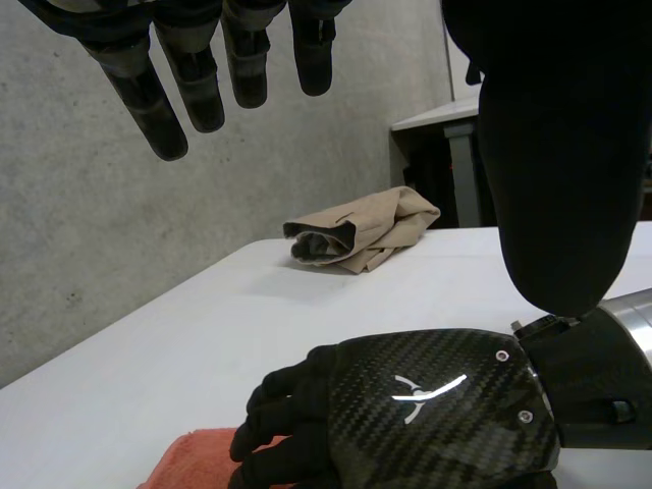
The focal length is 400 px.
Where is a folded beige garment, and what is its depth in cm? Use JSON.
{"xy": [357, 229], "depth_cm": 60.9}
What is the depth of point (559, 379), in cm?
18.6
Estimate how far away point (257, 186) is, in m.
1.03
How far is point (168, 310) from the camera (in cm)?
69.7
